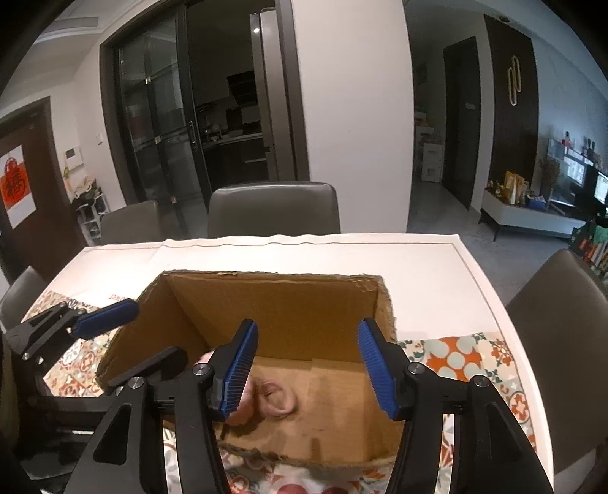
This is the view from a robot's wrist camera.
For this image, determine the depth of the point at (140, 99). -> ~1079 millimeters.
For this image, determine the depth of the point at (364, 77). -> ~887 millimeters.
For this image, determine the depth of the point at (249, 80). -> ~2508 millimeters.
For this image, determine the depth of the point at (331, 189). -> ~540 millimeters.
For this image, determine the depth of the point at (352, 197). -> ~1314 millimeters.
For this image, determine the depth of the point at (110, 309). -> ~121 millimeters.
